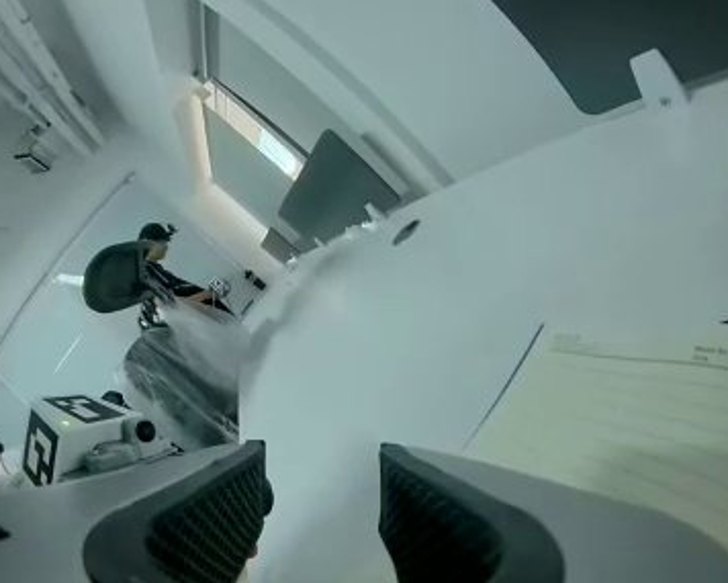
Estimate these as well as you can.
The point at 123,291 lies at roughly 0.68m from the camera.
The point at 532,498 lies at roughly 0.07m from the camera.
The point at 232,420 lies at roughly 0.70m from the camera.
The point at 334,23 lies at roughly 0.49m from the camera.
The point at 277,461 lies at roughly 0.34m from the camera.
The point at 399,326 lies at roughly 0.37m from the camera.
